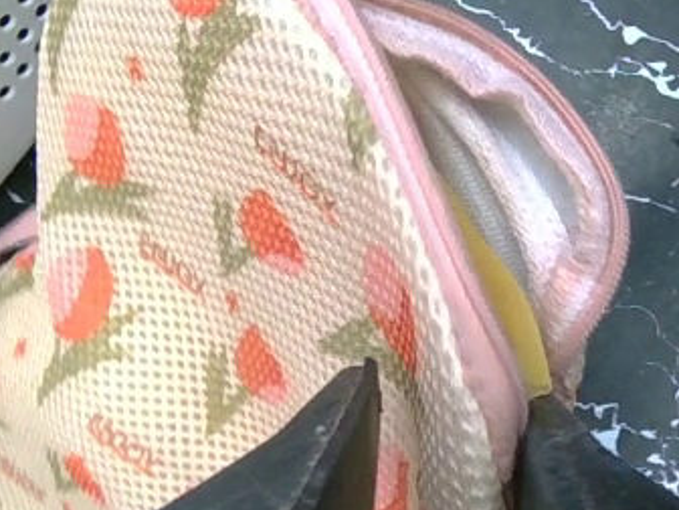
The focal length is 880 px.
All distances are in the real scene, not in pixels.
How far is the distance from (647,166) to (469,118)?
7.10 inches

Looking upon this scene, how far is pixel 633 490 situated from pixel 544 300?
54 mm

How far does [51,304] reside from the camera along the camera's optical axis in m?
0.231

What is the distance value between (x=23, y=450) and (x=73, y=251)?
0.071 metres

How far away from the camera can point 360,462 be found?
12.2cm

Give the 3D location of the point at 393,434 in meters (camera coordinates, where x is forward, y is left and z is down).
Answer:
(0.151, -0.010, 0.031)

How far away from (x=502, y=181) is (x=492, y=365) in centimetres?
3.4

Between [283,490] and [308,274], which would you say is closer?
[283,490]

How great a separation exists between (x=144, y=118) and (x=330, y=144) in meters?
0.057

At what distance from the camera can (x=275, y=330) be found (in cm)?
17.7

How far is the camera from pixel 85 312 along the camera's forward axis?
22.2 centimetres

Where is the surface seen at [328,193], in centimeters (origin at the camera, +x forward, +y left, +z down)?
(14.8, 0.1, -1.0)

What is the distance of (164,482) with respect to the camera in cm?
21.0

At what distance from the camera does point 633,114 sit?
303mm

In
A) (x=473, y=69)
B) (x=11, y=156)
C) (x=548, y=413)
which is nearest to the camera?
(x=548, y=413)

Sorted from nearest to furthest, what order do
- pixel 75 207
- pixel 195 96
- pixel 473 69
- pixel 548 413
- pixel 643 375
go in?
pixel 548 413
pixel 473 69
pixel 195 96
pixel 75 207
pixel 643 375

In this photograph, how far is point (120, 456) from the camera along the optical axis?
218 millimetres

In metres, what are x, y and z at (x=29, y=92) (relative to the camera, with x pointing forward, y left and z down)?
(0.332, 0.110, -0.058)

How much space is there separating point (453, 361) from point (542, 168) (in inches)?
1.51

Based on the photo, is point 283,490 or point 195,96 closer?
point 283,490

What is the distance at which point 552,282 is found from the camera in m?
0.139

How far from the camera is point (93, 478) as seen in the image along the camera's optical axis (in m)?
0.229
